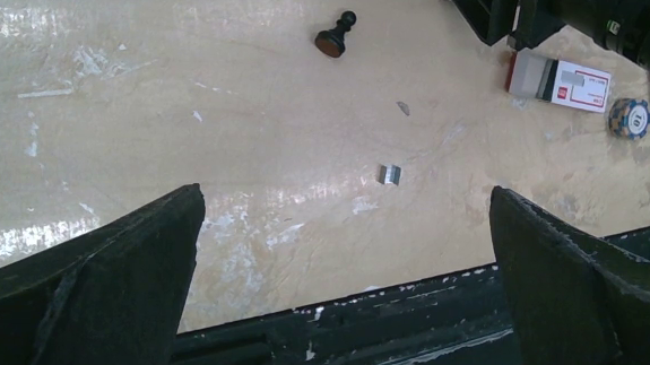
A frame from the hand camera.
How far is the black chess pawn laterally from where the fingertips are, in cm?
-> Left 1.9 cm.
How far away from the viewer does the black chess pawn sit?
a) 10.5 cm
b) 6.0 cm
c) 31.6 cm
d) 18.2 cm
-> c
